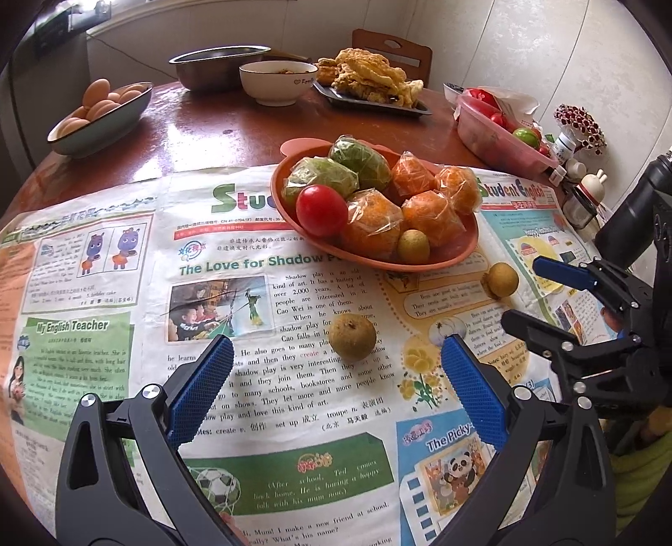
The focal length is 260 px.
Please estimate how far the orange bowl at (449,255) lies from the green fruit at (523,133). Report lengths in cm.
Roughly 31.0cm.
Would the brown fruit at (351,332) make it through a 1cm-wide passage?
No.
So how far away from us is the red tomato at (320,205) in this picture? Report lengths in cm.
Close to 13.0cm.
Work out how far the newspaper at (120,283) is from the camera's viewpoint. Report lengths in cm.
Close to 12.6cm.
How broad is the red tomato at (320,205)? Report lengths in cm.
That'd be about 2.9cm.
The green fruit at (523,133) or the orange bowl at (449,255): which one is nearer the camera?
It looks like the orange bowl is nearer.
